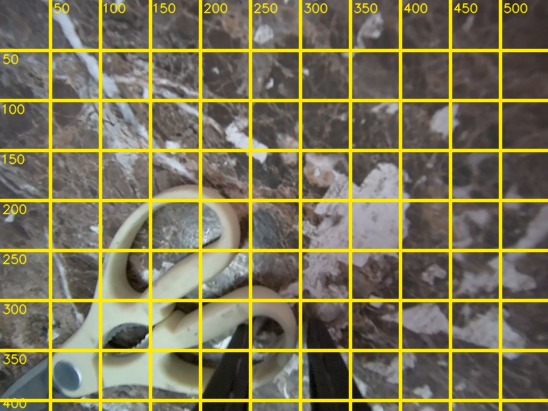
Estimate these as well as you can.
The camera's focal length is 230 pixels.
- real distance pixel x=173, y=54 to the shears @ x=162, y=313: 0.098 meters
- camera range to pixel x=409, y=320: 0.090 meters
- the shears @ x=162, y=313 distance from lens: 0.100 meters
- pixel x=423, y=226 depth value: 0.083 meters
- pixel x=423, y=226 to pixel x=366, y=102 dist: 0.046 meters
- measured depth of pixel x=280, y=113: 0.085 meters
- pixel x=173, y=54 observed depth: 0.087 meters
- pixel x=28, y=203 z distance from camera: 0.109 meters
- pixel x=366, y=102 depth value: 0.080 meters
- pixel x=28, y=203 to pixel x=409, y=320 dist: 0.176 meters
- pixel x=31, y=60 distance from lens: 0.097 meters
